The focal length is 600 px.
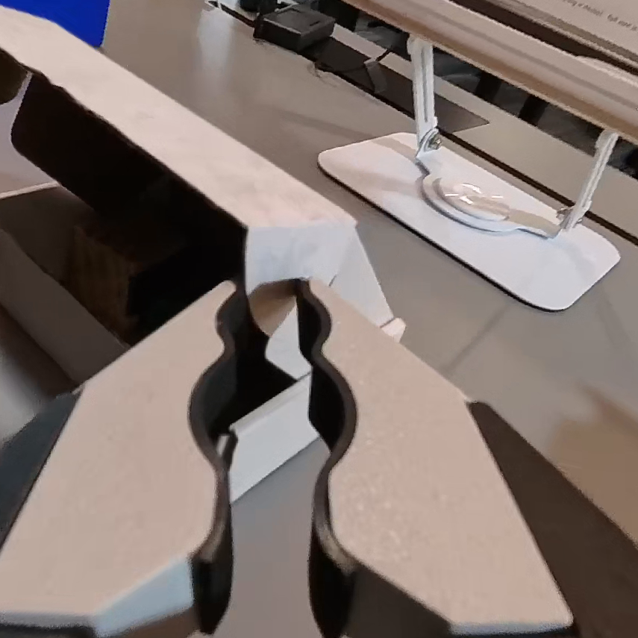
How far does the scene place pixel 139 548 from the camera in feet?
0.226

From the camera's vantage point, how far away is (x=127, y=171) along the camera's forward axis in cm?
23.9

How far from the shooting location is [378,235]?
0.432 metres

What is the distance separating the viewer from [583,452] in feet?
1.044

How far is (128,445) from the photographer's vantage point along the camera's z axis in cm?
8.3

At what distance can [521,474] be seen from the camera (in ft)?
0.272

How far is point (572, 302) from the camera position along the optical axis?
430 millimetres

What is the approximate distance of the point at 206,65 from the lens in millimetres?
594

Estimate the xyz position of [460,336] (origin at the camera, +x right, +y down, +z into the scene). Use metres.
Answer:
(0.082, 0.011, 0.367)

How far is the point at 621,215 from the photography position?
0.596 meters

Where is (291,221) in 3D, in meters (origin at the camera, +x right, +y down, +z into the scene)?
(-0.007, -0.022, 0.135)
